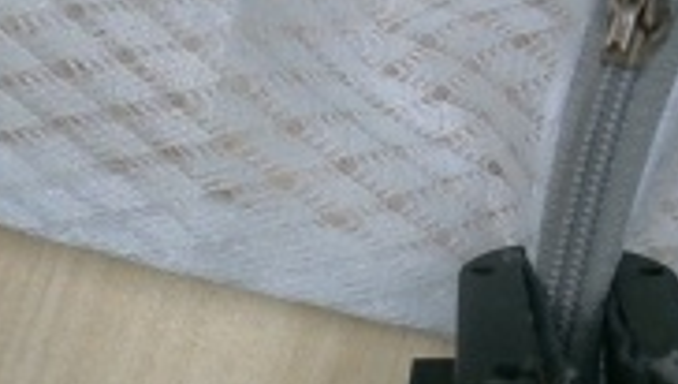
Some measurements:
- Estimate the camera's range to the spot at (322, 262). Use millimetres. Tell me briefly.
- It's 112 millimeters away.
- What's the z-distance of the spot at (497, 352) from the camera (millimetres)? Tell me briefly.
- 69 millimeters or so.
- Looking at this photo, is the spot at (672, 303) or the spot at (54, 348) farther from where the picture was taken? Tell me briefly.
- The spot at (54, 348) is the more distant one.
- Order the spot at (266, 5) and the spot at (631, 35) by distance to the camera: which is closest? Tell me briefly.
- That would be the spot at (631, 35).
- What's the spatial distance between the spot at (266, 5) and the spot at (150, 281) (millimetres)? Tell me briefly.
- Just about 42 millimeters.
